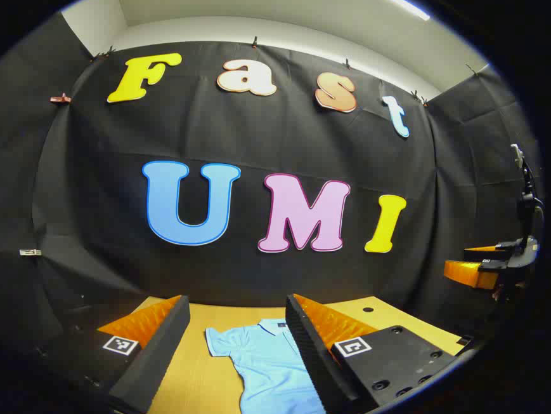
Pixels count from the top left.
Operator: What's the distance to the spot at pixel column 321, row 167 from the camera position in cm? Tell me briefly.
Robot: I'd estimate 74.2 centimetres.
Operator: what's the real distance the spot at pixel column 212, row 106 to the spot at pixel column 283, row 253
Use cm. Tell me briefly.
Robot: Approximately 68.5 centimetres.
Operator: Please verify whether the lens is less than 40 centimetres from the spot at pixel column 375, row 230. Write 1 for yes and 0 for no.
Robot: 0
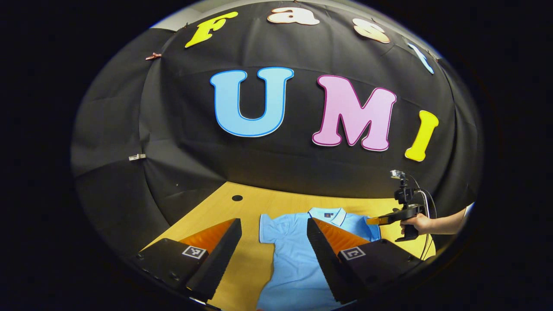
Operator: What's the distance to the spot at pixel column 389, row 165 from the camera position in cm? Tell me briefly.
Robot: I'd estimate 49.3 centimetres.
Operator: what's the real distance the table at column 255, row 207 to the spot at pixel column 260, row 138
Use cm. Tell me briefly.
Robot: Approximately 34.4 centimetres.
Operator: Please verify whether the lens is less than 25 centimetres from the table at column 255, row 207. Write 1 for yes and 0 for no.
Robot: 0
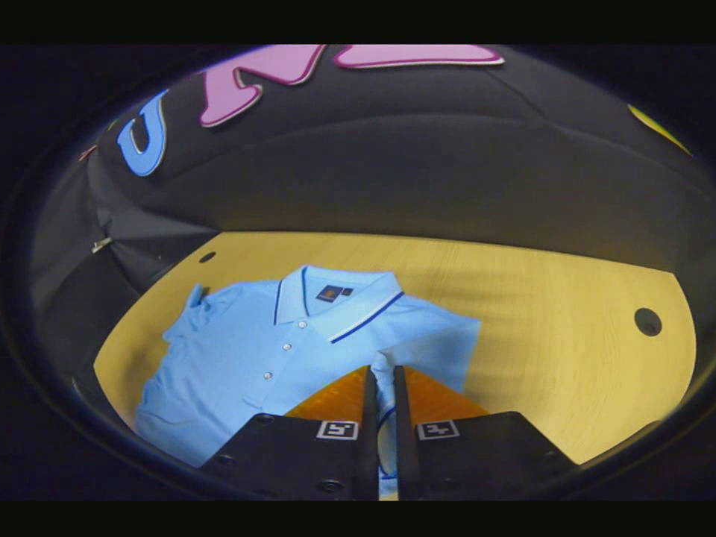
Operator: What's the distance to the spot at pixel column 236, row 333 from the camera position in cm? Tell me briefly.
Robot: I'd estimate 29.7 centimetres.
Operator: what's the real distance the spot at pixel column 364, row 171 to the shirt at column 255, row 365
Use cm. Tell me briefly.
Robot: Approximately 31.4 centimetres.
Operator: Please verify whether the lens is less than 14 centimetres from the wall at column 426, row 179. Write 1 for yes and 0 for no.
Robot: 0
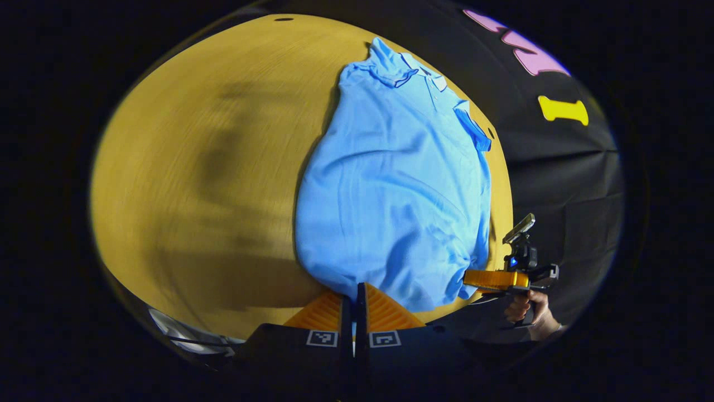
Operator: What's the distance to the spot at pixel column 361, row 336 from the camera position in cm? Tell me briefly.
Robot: I'd estimate 6.4 centimetres.
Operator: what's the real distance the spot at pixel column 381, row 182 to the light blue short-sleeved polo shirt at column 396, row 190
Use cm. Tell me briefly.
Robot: Approximately 2.0 centimetres.
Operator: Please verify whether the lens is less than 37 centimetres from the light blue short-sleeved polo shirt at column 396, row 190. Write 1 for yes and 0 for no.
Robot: 1
